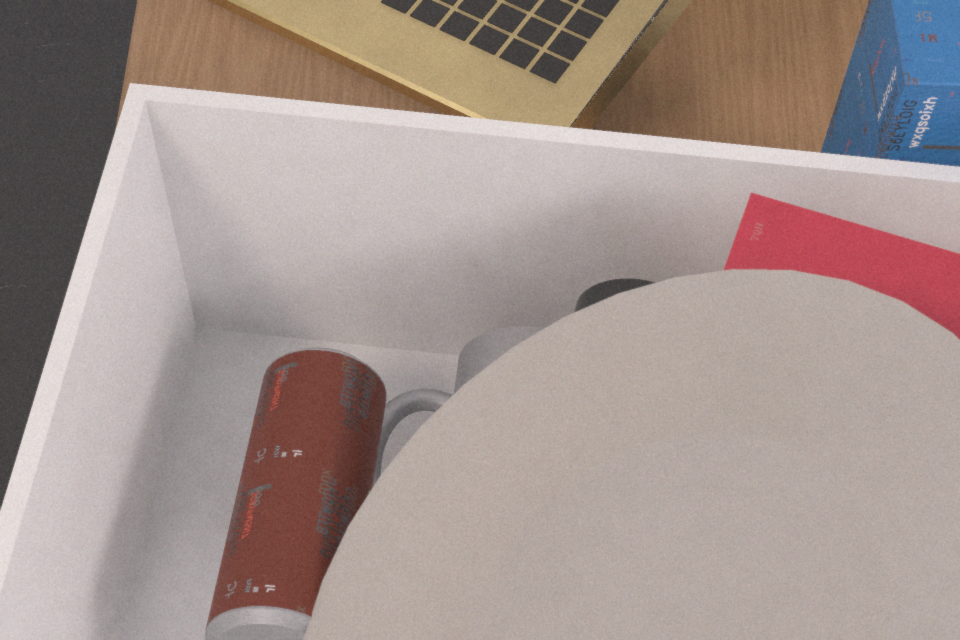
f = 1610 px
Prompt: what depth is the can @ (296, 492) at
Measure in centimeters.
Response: 61.9 centimeters

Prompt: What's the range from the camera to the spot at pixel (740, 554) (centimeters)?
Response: 53.1 centimeters

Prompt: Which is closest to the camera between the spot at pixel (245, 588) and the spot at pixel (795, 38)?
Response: the spot at pixel (245, 588)

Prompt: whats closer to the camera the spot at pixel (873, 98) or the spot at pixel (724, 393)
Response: the spot at pixel (724, 393)

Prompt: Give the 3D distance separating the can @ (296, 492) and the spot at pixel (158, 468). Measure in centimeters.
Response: 13.8 centimeters

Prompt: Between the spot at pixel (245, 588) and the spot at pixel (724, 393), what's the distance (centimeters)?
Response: 18.8 centimeters

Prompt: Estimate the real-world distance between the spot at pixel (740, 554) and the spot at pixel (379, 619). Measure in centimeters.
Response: 13.6 centimeters

